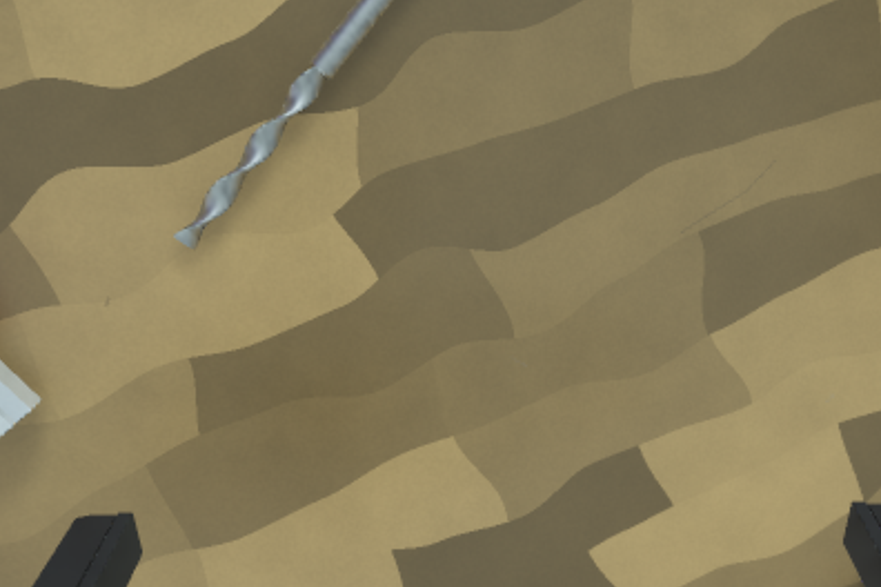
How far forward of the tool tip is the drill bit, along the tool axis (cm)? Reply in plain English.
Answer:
5.3 cm from the fingertips.
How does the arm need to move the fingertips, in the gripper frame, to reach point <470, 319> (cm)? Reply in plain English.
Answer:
Should be 0.4 cm left, 1.1 cm up and 4.8 cm forward.
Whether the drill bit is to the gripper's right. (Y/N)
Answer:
N
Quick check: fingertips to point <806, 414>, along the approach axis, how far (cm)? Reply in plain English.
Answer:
About 5.4 cm, forward only.
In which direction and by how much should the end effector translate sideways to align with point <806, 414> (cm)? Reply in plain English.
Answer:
For point <806, 414>: 6.8 cm right.
